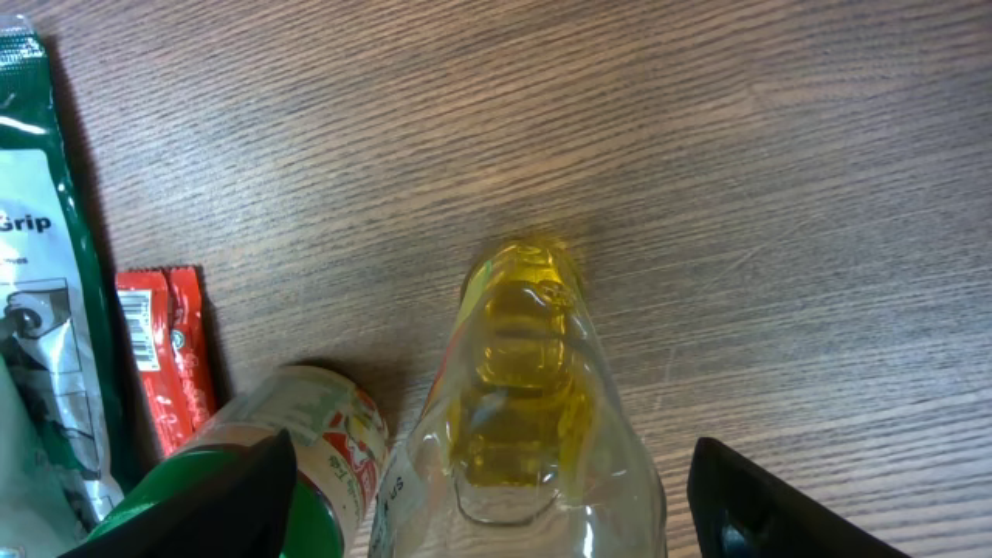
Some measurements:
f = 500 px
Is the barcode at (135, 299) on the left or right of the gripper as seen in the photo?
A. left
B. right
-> A
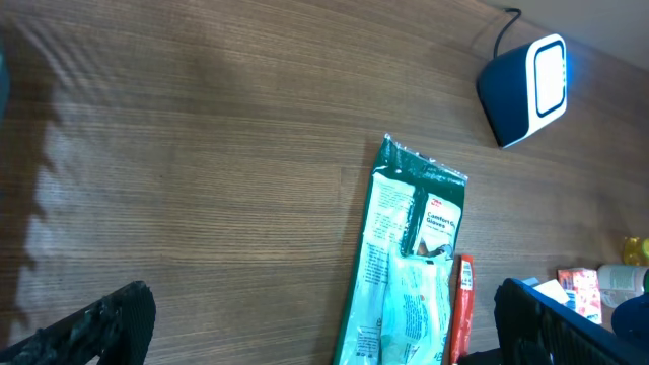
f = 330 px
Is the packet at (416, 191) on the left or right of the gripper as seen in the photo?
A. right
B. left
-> A
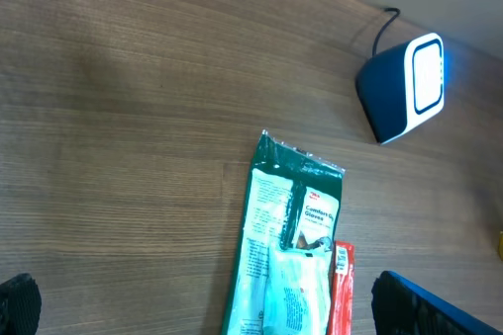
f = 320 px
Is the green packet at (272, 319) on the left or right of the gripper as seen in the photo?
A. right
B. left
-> A
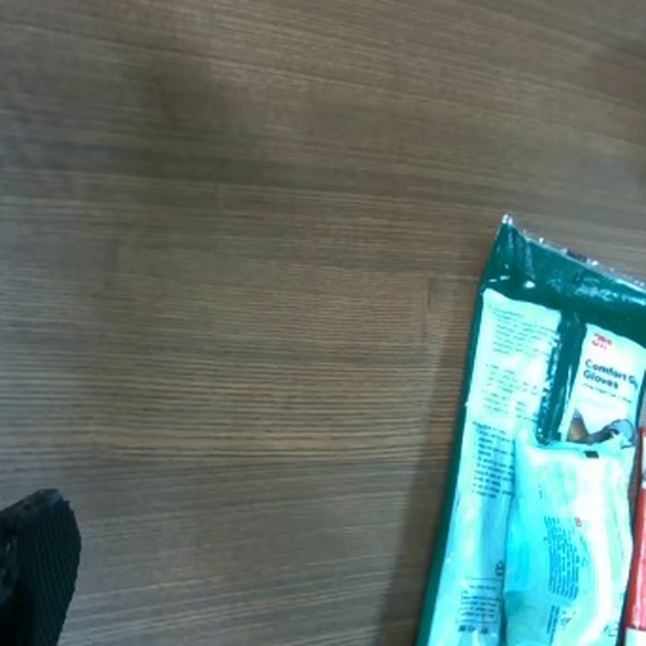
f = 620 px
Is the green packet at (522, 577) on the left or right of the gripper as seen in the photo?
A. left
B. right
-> B
